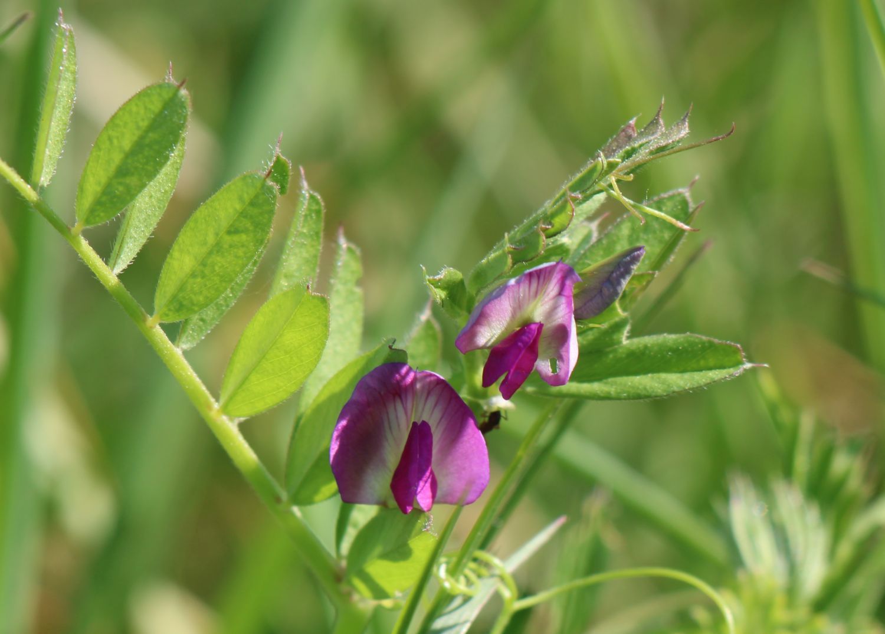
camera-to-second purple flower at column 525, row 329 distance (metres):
0.13
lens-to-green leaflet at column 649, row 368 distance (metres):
0.14
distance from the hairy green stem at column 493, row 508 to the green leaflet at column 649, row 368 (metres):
0.02
